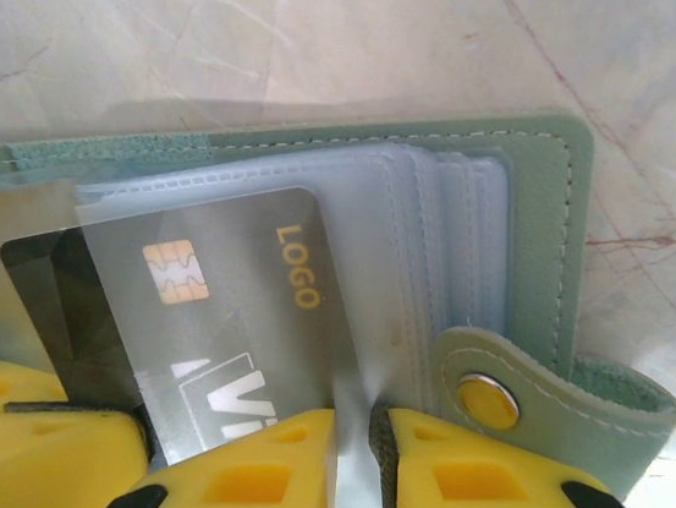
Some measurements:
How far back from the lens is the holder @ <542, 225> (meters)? 0.068 meters
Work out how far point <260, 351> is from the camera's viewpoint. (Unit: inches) 3.4 inches
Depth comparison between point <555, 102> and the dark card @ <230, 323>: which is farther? The dark card @ <230, 323>
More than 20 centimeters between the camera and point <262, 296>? No
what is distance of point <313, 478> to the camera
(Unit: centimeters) 6.5 centimeters
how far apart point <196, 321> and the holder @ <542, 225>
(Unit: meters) 0.059 meters
